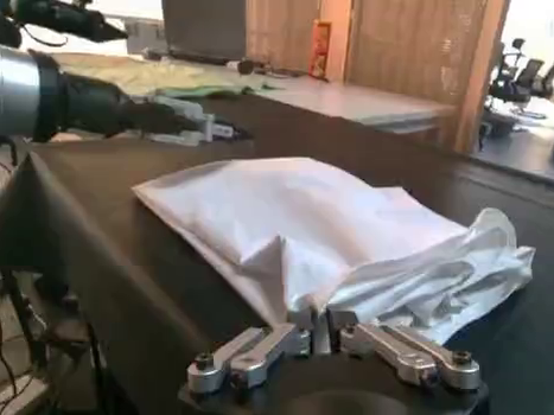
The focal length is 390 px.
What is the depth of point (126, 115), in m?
0.328
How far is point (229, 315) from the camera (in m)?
0.249
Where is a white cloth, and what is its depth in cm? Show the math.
Pixel: (316, 240)
Edges: (174, 227), (530, 267)
Size in pixels = √((530 - 174)² + (267 - 227)²) = 358 px
True size ≈ 29.0 cm
Distance = focal length × true size / size in pixels = 390 × 29.0 / 358 = 31.6 cm
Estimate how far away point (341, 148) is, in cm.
63.5
